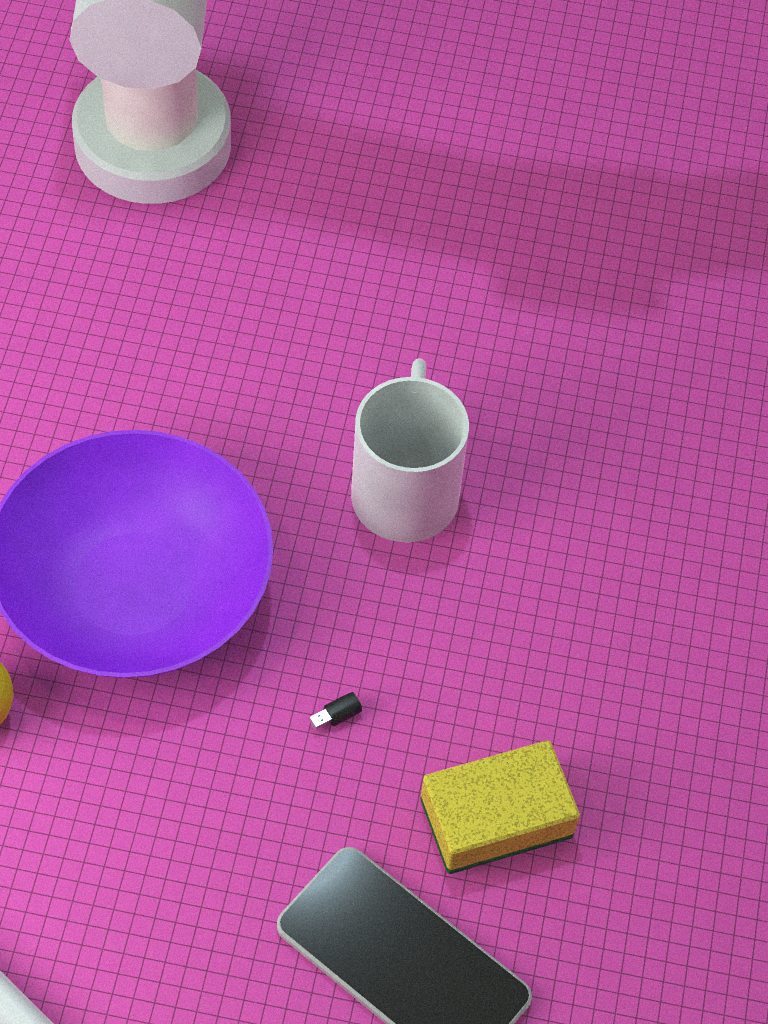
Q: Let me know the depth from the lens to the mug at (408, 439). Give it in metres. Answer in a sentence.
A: The depth is 1.55 m.
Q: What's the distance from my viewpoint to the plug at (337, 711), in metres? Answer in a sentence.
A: It's roughly 1.45 m from the lens.
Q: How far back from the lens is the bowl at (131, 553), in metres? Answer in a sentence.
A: The camera is 1.51 m from the bowl at (131, 553).
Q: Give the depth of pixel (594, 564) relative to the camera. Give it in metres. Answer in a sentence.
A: The depth is 1.53 m.
